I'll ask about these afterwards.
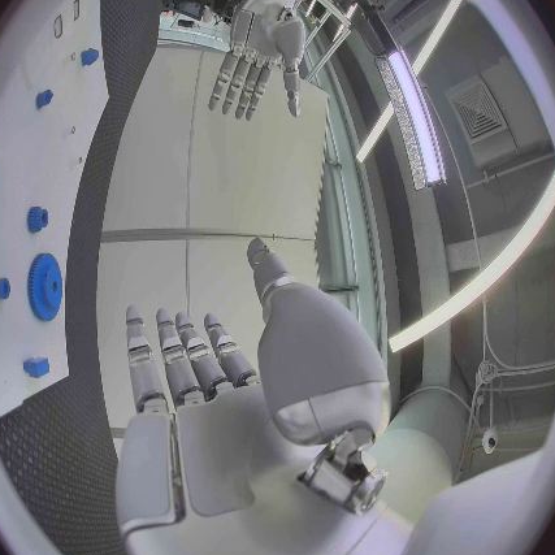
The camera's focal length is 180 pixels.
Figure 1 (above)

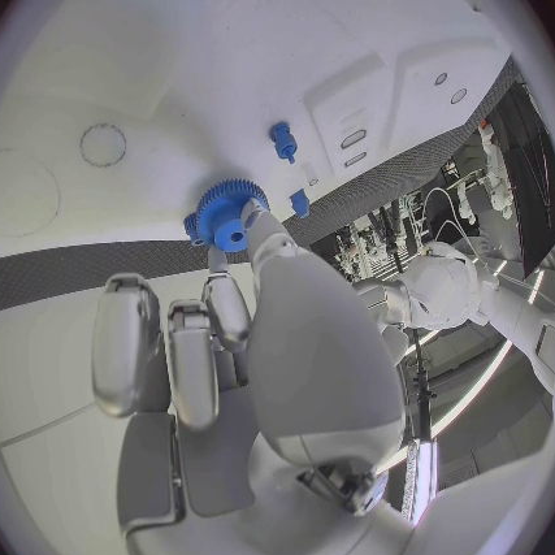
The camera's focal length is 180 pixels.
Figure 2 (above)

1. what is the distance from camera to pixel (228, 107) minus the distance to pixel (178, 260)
-0.17 m
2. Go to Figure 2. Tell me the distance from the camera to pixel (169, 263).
0.24 m
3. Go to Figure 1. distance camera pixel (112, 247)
0.64 m
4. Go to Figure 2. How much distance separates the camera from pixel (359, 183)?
0.26 m
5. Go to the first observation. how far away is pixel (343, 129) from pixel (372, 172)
0.63 m
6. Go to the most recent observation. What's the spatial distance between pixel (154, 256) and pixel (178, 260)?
0.05 m
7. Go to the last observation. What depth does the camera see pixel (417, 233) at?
3.36 m
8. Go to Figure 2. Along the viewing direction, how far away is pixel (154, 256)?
0.19 m
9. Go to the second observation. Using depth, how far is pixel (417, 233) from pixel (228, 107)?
4.74 m
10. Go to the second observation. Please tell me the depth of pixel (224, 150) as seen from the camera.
0.10 m
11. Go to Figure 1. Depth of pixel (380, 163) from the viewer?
1.95 m
